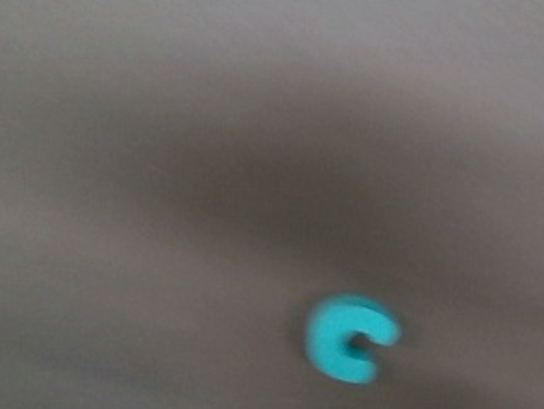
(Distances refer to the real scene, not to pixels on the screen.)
- distance between the point at (134, 17) and the point at (493, 210): 10.6 centimetres
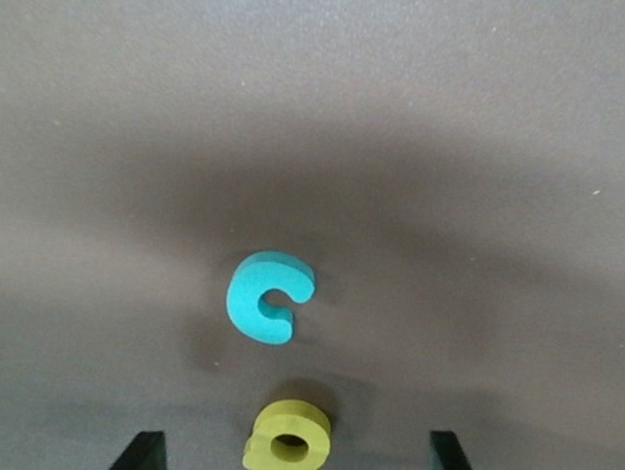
- distance between the point at (390, 305) and the point at (406, 274): 1.0 centimetres
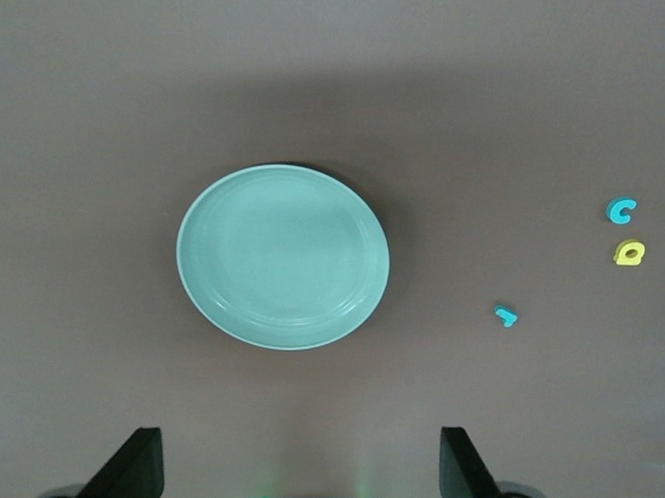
- distance between the point at (658, 436) and the point at (227, 97): 64.1 centimetres
